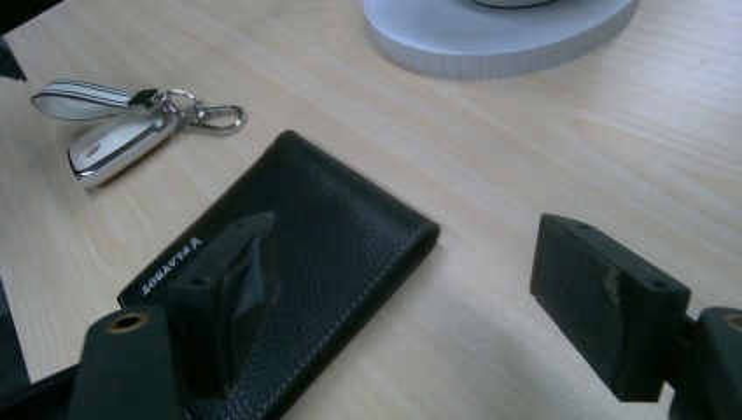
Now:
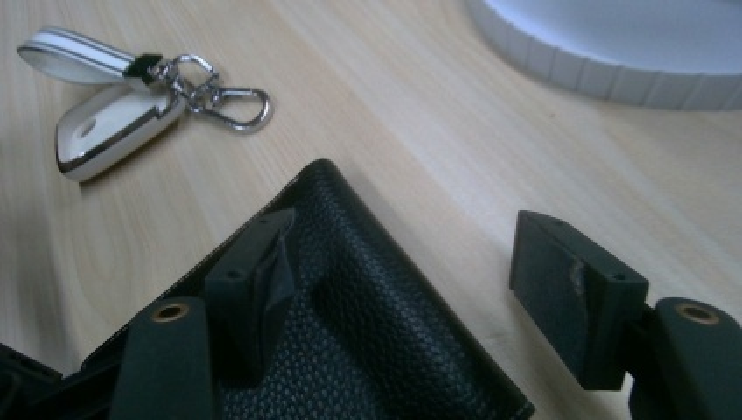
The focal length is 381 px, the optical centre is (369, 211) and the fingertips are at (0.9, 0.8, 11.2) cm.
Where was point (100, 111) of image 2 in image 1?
[103, 136]
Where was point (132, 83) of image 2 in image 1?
[134, 109]
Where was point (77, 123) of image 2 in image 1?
[84, 148]
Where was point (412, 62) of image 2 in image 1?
[343, 77]
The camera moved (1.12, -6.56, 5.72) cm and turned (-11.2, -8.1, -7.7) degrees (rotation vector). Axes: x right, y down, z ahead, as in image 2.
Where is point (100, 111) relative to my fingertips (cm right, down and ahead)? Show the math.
Match in image 1: (103, 136)
Lens distortion: small
Corrected for the turn = (103, 136) rotated by (11.2, 8.1, 7.7) degrees = (179, 33)
Parallax in x = 179 - 100 = 79 px
Pixels from centre = 179 - 369 = -190 px
Depth = (focal length × move right - pixels from centre × move ahead) / parallax = (381 × 1.12 - (-190) × 5.72) / 79 = (426.72 - (-1086.8)) / 79 = 1513.52 / 79 = 19.2 cm
Right of the camera ≈ -13.7 cm
Down from the camera ≈ -5.1 cm
Offset = (right, down, depth) - fingertips = (-13.7, -5.1, 19.2) - (0.9, 0.8, 11.2) = (-14.6, -5.9, 8.0) cm
Between the fingers? no
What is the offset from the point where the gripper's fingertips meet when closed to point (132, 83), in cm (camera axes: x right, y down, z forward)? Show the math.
Match in image 1: (134, 109)
Lens distortion: small
Corrected for the turn = (134, 109) rotated by (11.2, 8.1, 7.7) degrees = (208, 6)
Parallax in y = 6 - 83 = -77 px
Pixels from centre = 6 - 211 = -205 px
Depth = (focal length × move down - pixels from centre × move ahead) / parallax = (381 × (-6.56) - (-205) × 5.72) / (-77) = (-2499.36 - (-1172.6)) / (-77) = -1326.76 / (-77) = 17.2 cm
Right of the camera ≈ -10.8 cm
Down from the camera ≈ -5.9 cm
Offset = (right, down, depth) - fingertips = (-10.8, -5.9, 17.2) - (0.9, 0.8, 11.2) = (-11.7, -6.7, 6.0) cm
Between the fingers? no
